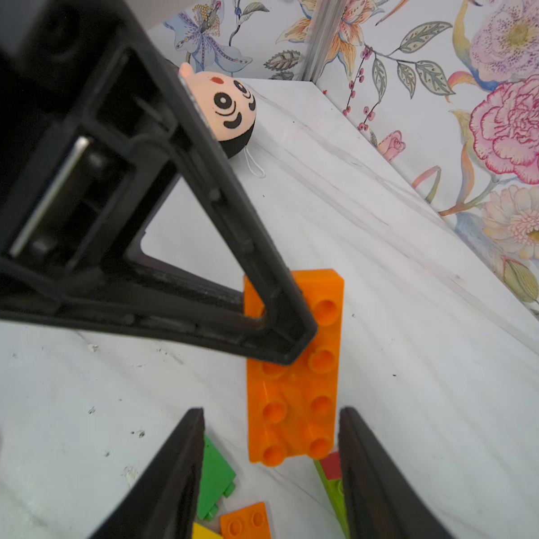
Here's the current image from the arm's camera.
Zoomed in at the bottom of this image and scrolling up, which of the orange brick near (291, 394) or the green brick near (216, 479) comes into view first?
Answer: the green brick
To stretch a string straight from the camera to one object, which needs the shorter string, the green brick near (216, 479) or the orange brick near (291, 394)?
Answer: the orange brick
